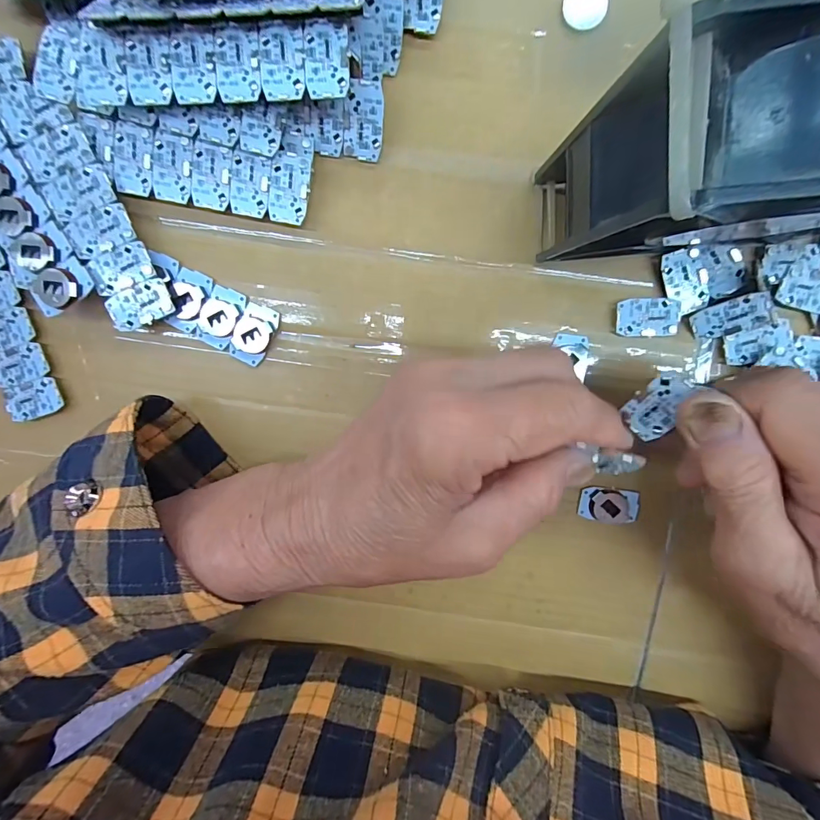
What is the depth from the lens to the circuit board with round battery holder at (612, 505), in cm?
21.8
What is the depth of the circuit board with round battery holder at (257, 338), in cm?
21.1
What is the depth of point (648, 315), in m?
0.203
